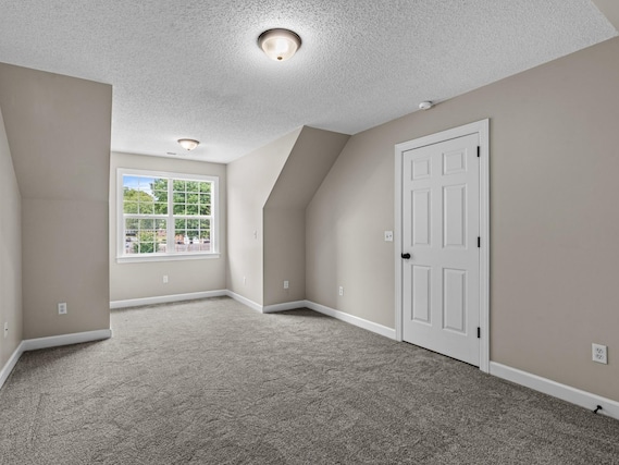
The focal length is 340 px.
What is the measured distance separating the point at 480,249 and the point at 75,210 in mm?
4149

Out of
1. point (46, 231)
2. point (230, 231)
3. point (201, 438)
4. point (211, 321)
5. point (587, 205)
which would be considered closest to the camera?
point (201, 438)

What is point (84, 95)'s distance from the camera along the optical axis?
2.88 metres

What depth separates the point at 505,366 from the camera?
2915 millimetres

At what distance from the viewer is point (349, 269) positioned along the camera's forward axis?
4.57m

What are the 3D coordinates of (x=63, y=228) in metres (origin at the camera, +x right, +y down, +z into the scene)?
(-2.68, -0.05, 3.58)

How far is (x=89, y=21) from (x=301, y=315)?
402 centimetres

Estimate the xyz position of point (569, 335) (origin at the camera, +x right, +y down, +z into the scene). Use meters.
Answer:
(1.88, 0.75, 2.56)

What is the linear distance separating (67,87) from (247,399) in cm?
294

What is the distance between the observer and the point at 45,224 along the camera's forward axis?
3.50 metres

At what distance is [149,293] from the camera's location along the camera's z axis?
545 centimetres

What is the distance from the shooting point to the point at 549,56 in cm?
255

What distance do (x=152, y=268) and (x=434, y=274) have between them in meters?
4.33

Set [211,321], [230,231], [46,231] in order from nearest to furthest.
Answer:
[46,231] → [211,321] → [230,231]

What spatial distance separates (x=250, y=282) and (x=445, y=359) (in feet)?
10.2

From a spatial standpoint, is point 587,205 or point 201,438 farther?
point 587,205

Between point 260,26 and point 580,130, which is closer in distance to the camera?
point 260,26

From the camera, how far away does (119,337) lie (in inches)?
151

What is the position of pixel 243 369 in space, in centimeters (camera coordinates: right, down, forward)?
(-60, 123, 303)

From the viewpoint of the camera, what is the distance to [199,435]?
2.07 metres

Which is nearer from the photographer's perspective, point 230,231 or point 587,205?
point 587,205

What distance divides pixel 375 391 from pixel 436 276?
1373mm

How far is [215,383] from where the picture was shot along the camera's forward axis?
2750mm
